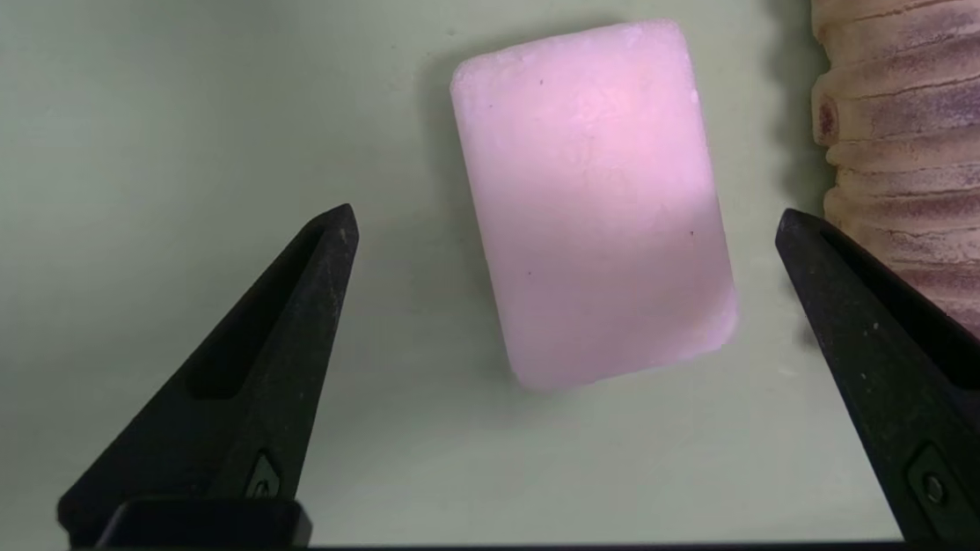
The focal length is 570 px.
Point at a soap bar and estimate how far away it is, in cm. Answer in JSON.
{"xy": [577, 103], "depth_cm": 13.5}
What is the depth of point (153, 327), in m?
0.161
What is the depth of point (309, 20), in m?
0.157
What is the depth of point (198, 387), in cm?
7.6
